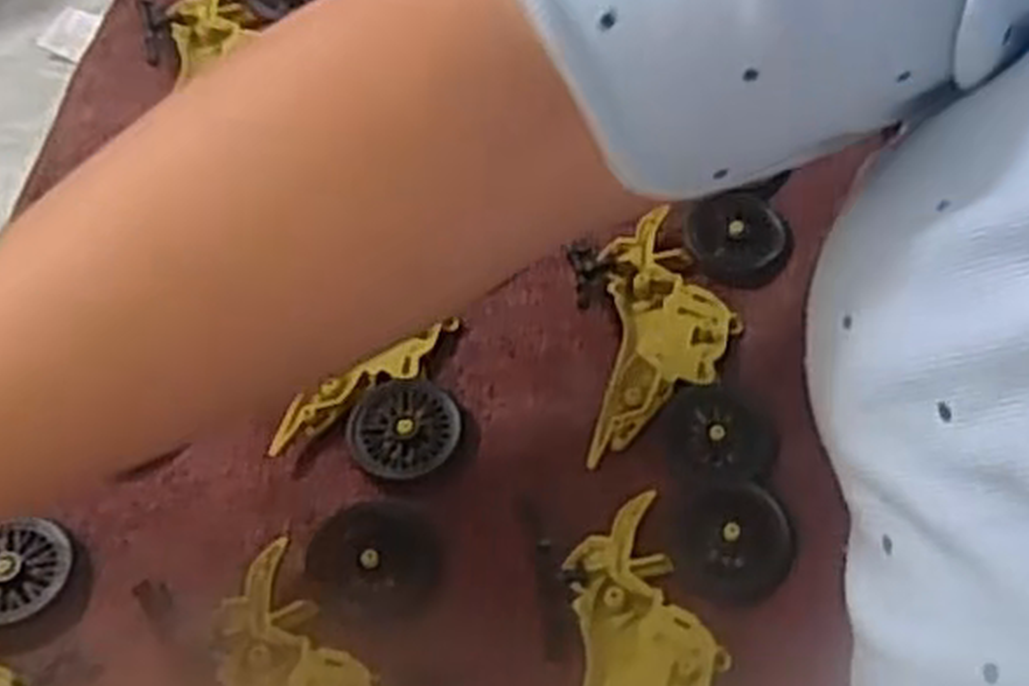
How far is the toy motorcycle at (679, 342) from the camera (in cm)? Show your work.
Edges: (777, 181), (589, 468)
Physical span ≈ 11.8 cm
Apparent span = √((777 − 589)² + (468 − 181)²) = 343 px
Focal length ≈ 1180 px
Distance = focal length × physical span / apparent span = 1180 × 11.8 / 343 = 40.6 cm
